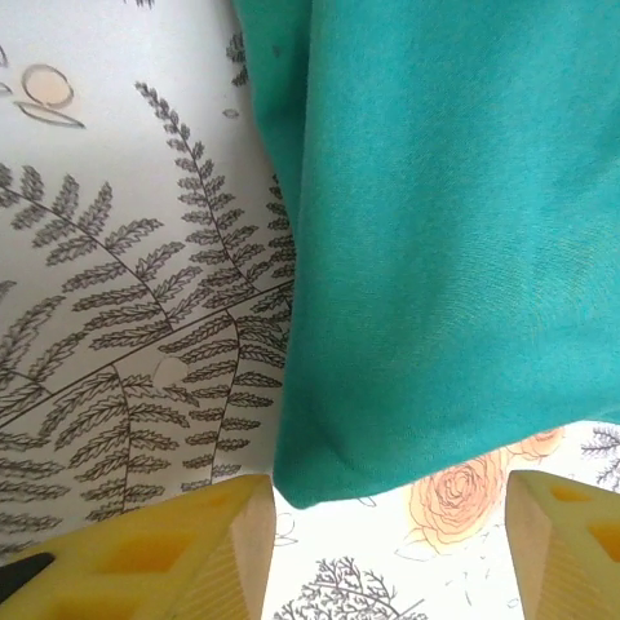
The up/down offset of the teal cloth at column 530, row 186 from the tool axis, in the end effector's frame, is 1.9in up.
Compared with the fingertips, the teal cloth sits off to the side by 1.2in to the right.
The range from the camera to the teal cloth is 4.2in.
